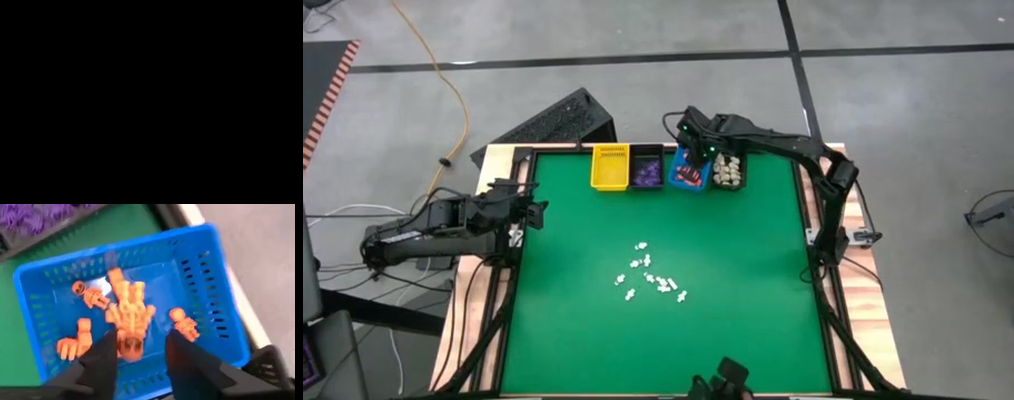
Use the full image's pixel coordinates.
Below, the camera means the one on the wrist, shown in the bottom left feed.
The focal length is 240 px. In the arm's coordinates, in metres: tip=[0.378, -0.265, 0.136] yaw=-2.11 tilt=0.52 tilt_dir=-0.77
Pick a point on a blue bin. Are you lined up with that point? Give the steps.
Blue bin: pixel (216, 299)
Going straight down, the gripper lands at: (115, 338)
Gap right in the picture ≈ 0.080 m
Gap up in the picture ≈ 0.032 m
Picture right, in the arm's axes = (cos(yaw), sin(yaw)) = (cos(-2.11), sin(-2.11)) = (-0.513, -0.858)
Picture up, in the arm's axes = (-sin(yaw), cos(yaw)) = (0.858, -0.513)
Move = gap right · picture right + gap up · picture up = 0.080 · (-0.513, -0.858) + 0.032 · (0.858, -0.513) = (-0.014, -0.085) m
Goal = tip + move = (0.378, -0.265) + (-0.014, -0.085) = (0.364, -0.350) m
Length of the move = √((-0.014)² + (-0.085)²) = 0.086 m
Lined up (within 0.02 m)? 0.086 ≥ 0.02, so no
